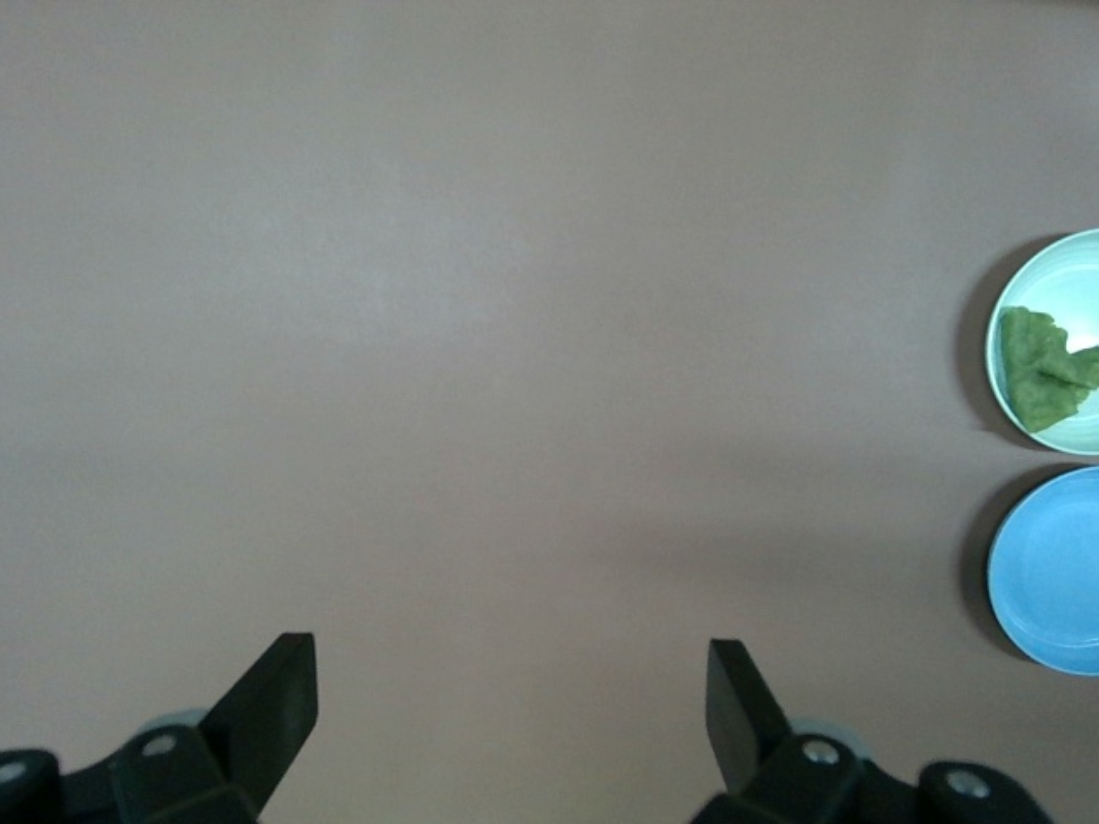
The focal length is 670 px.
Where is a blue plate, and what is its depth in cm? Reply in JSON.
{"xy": [1043, 562], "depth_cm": 62.3}
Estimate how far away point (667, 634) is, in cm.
64.0
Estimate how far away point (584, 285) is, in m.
0.609
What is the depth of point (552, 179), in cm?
60.0
